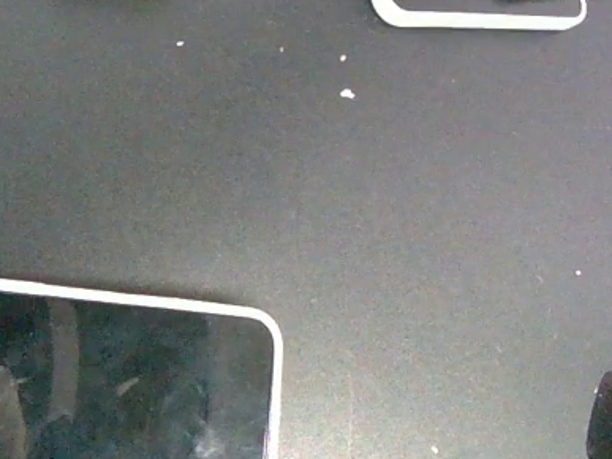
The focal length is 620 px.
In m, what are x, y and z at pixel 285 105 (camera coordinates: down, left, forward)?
(-0.054, 0.009, 0.269)

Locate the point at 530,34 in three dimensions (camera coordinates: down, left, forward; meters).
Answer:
(-0.113, -0.130, 0.353)

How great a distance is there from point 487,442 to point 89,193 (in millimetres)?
202

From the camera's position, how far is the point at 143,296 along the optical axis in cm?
21.5

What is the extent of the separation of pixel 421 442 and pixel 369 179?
0.377 ft

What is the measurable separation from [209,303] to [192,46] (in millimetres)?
106

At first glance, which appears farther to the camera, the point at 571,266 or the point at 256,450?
the point at 571,266

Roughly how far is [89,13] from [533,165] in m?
0.233

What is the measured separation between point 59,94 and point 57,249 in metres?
0.057

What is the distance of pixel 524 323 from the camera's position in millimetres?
307

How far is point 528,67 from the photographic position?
1.139 feet

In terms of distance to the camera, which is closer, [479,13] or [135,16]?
[135,16]

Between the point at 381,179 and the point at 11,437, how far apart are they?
0.213m

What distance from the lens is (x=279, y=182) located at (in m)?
0.260

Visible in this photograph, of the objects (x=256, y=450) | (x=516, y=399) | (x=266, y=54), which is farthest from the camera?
(x=516, y=399)

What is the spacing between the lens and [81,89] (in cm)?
22.9

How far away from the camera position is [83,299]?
0.674 feet

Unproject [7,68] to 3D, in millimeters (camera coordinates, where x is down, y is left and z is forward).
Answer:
(-57, 107, 218)

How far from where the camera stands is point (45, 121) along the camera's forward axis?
0.221 meters

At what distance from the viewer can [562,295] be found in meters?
0.323

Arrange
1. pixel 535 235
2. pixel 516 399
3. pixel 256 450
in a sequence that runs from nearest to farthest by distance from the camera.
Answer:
pixel 256 450 → pixel 516 399 → pixel 535 235

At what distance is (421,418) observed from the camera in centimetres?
27.0

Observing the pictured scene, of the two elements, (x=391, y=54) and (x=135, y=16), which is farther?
(x=391, y=54)
